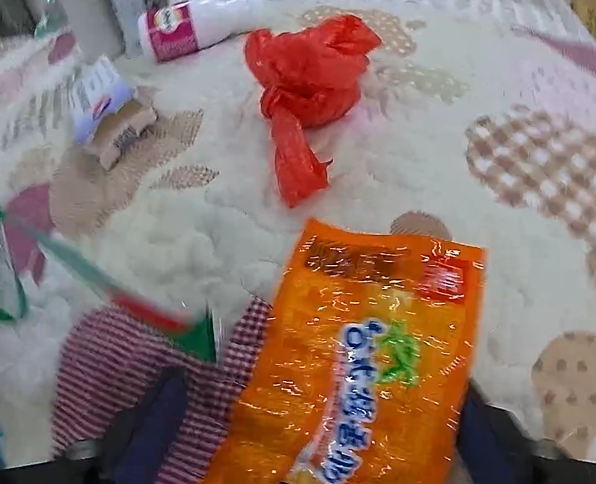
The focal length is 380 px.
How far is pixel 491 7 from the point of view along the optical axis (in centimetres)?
32.9

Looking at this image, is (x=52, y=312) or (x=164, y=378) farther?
(x=52, y=312)

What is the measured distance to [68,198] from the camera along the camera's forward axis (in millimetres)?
198

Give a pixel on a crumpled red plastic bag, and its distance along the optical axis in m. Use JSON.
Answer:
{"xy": [310, 82], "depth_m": 0.164}

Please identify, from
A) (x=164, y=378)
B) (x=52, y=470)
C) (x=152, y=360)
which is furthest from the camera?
(x=152, y=360)

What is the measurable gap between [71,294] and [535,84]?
316mm

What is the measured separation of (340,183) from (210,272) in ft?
0.229

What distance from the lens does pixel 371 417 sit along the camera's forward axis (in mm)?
97

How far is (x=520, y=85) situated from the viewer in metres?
0.218

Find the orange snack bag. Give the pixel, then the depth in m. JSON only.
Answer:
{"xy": [353, 390], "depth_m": 0.103}

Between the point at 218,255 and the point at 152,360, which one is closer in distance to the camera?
the point at 152,360

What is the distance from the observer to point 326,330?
115 mm

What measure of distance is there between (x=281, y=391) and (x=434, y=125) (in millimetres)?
159

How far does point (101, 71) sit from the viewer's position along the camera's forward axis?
0.797 ft

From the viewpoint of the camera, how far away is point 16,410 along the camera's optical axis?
0.120 m

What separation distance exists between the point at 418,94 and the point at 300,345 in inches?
6.83

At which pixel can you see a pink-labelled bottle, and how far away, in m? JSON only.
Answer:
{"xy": [192, 26], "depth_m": 0.273}

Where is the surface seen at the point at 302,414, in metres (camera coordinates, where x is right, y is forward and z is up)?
(0.001, 0.101, -0.049)

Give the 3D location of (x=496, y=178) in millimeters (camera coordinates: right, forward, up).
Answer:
(95, 165, 32)

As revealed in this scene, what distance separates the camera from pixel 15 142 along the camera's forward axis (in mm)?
268
